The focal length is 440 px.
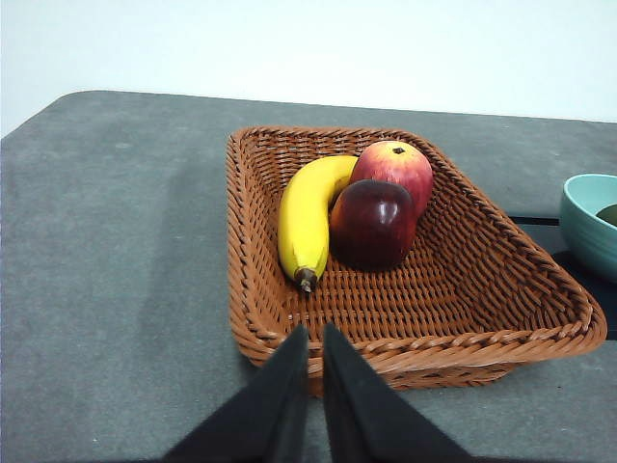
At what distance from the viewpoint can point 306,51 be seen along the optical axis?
66.0 cm

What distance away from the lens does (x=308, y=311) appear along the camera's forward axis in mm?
288

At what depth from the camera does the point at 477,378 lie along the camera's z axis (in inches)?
9.99

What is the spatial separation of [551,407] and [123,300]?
274 millimetres

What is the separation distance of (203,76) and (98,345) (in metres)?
0.508

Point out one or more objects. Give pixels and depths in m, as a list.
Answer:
- dark red-purple round fruit (374, 224): 0.303 m
- red-orange peach-like fruit (392, 169): 0.342 m
- curved yellow banana (308, 218): 0.314 m

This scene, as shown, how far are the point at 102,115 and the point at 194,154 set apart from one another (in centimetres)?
17.7

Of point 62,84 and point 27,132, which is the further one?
point 62,84

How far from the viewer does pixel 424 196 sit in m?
0.355

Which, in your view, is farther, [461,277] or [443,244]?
[443,244]

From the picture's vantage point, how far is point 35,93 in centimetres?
64.9

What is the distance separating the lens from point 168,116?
1.970 ft

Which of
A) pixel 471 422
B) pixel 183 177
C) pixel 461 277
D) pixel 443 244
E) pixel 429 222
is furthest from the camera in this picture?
pixel 183 177

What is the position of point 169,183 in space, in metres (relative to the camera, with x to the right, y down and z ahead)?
(-0.146, -0.048, 0.437)

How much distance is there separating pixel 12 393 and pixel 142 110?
1.524 ft

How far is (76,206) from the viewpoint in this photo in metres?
0.387

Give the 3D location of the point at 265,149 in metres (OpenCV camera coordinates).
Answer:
(-0.047, -0.078, 0.411)

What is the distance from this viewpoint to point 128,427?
0.721 ft
